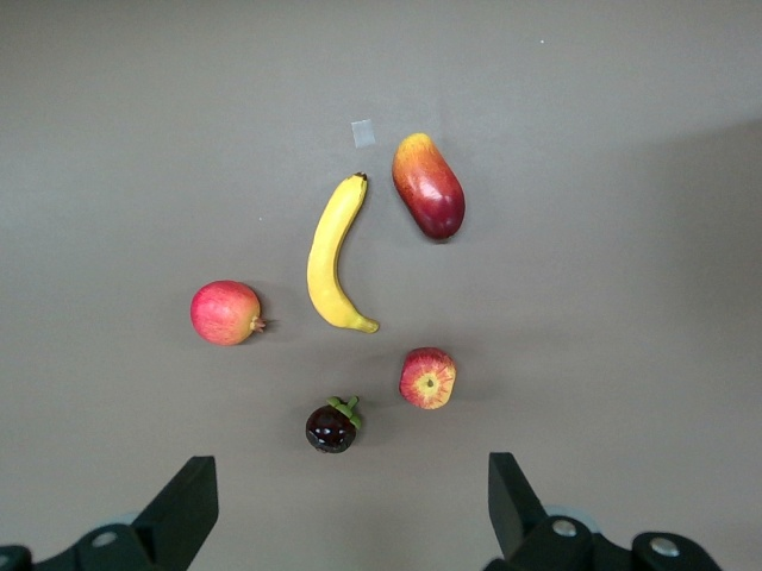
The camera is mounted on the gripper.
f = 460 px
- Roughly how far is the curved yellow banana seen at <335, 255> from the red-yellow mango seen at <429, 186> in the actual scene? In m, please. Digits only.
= 0.137
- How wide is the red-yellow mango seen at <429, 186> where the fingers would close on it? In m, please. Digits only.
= 0.063
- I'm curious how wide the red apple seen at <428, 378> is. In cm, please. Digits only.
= 6.2
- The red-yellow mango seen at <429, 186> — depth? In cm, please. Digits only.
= 49.6
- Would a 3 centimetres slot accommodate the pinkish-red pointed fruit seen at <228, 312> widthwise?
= No.
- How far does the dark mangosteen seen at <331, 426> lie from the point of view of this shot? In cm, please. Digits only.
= 54.8
